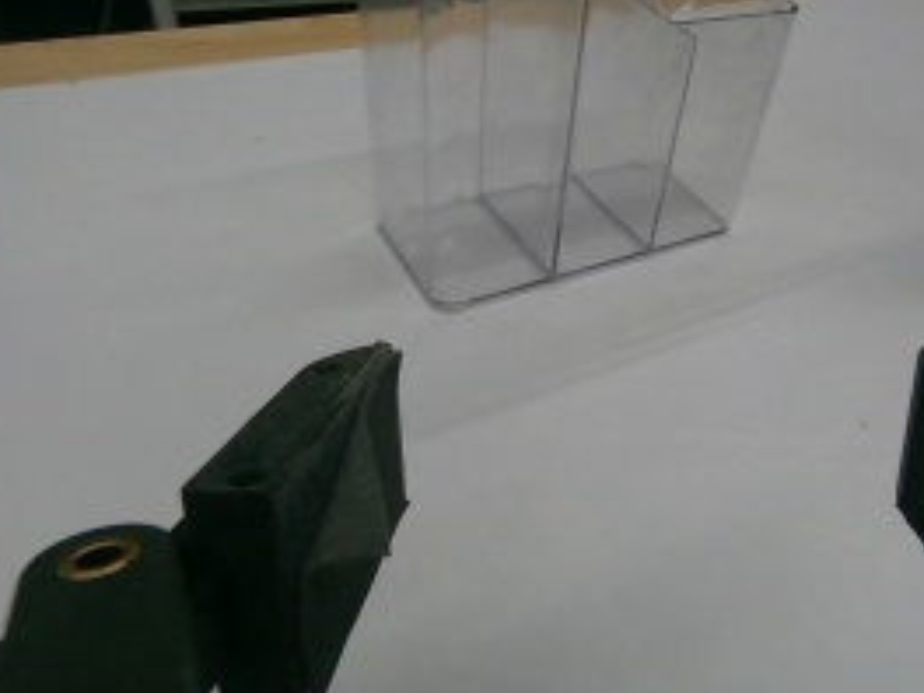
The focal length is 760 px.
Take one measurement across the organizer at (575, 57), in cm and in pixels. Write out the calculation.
Physical size: about 13.1 cm
Edges: (372, 124), (761, 124)
Size in pixels = 761 - 372 = 389 px
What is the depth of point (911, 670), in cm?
17.6
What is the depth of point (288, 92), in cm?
34.4
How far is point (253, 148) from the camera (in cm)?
30.6
